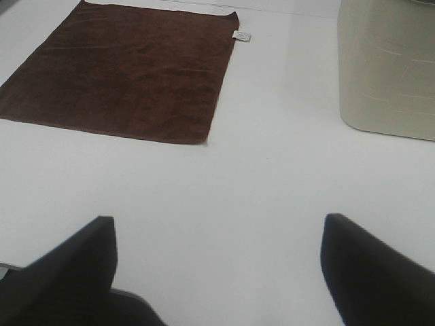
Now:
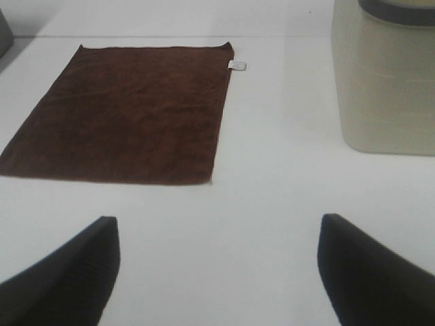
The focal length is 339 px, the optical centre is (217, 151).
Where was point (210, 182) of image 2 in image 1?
[205, 143]
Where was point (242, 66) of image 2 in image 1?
[247, 37]
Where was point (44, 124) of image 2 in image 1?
[39, 72]
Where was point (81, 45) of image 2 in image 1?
[82, 0]
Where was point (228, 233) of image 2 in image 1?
[220, 192]
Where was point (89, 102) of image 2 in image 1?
[87, 55]
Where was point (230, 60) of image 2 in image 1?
[234, 30]
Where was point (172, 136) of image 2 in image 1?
[171, 97]
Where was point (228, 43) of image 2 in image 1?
[234, 13]
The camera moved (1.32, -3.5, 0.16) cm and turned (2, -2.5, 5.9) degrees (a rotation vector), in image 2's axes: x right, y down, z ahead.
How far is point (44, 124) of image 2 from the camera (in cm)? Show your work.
Same point in image 1: (39, 72)
Lens distortion: small
Corrected for the turn = (39, 72) rotated by (-2, 2.5, -5.9) degrees = (52, 103)
Shift in y = 103 - 124 = -21 px
Pixels from centre = 103 - 151 = -48 px
Depth = (focal length · move down - pixels from centre · move ahead) / shift = (339 · (-3.5) - (-48) · 0.16) / (-21) = (-1186.5 - (-7.68)) / (-21) = -1178.82 / (-21) = 56.1 cm
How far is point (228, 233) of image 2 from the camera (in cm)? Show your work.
Same point in image 1: (220, 192)
Lens distortion: small
Corrected for the turn = (220, 192) rotated by (-2, 2.5, -5.9) degrees = (240, 203)
Shift in y = 203 - 233 = -30 px
Pixels from centre = 203 - 151 = 52 px
Depth = (focal length · move down - pixels from centre · move ahead) / shift = (339 · (-3.5) - 52 · 0.16) / (-30) = (-1186.5 - 8.32) / (-30) = -1194.82 / (-30) = 39.8 cm
